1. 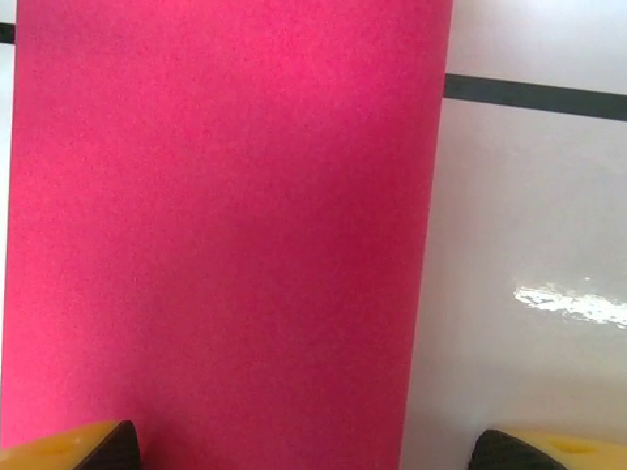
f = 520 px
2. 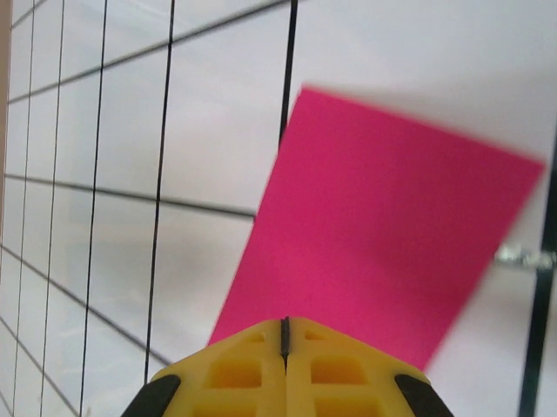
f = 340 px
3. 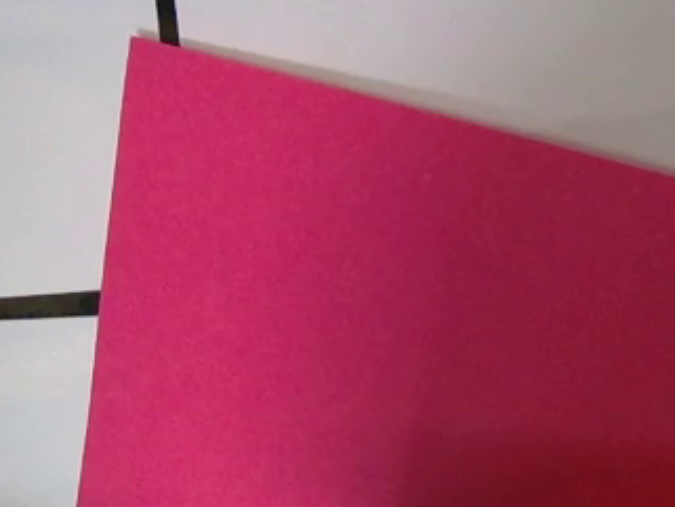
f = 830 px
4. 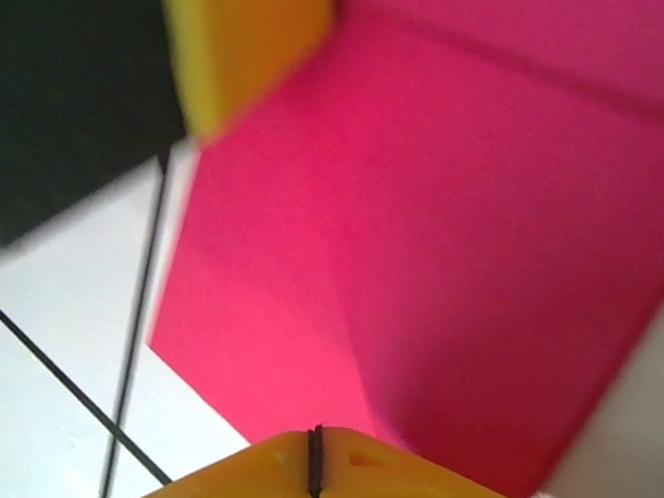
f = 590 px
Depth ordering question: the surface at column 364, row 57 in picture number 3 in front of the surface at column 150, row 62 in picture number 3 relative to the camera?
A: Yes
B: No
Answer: A: Yes
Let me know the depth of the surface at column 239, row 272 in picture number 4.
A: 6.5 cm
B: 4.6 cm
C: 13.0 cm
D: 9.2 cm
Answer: C: 13.0 cm
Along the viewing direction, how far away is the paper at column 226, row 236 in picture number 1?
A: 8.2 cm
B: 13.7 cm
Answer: A: 8.2 cm
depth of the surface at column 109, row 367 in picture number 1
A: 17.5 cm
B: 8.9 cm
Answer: B: 8.9 cm
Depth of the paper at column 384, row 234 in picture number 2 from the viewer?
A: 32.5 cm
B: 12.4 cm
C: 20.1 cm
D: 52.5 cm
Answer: B: 12.4 cm
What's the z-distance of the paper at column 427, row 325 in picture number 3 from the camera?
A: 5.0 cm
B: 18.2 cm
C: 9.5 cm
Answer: C: 9.5 cm
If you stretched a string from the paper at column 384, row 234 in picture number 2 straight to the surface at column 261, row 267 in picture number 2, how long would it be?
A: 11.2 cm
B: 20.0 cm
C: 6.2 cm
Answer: C: 6.2 cm
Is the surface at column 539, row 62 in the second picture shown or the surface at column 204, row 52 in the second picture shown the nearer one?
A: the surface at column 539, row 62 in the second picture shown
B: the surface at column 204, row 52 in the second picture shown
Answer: A: the surface at column 539, row 62 in the second picture shown
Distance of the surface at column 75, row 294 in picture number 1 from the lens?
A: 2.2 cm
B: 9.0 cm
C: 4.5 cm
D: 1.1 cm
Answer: B: 9.0 cm
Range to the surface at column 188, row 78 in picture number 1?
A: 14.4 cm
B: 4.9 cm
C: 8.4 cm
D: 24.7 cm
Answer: C: 8.4 cm
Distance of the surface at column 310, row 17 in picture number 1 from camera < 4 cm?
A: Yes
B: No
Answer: B: No
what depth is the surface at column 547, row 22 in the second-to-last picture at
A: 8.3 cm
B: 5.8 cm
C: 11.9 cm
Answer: A: 8.3 cm
